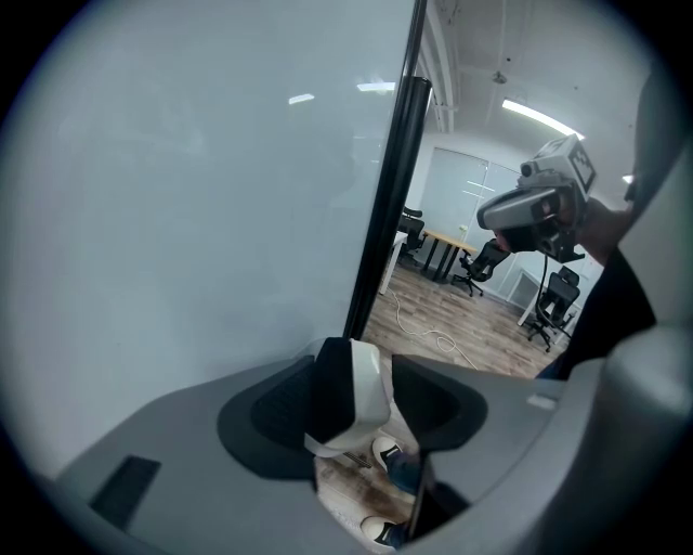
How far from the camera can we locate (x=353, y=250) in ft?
0.40

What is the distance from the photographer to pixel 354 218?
104mm

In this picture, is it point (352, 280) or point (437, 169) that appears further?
point (437, 169)

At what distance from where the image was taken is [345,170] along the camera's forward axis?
74mm

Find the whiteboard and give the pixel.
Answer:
(195, 195)

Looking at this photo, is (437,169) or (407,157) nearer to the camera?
(407,157)

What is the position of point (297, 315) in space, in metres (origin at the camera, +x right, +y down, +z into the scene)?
(-0.029, 0.022, 0.089)

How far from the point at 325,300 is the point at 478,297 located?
10.928 ft

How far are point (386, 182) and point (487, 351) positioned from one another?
2244mm

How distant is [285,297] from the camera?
75mm

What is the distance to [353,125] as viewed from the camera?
0.06 metres

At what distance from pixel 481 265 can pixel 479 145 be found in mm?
2194

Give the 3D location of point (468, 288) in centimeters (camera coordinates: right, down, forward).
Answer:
(226.2, 22.9, 267.1)

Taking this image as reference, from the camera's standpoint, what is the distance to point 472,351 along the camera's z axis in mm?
1412

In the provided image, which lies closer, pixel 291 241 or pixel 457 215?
pixel 291 241

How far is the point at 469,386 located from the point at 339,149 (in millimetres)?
113

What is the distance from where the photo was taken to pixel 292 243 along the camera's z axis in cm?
6.6

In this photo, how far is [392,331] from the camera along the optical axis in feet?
4.90

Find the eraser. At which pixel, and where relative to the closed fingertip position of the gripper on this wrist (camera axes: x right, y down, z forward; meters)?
(349, 396), offset (-0.007, 0.013, -0.030)
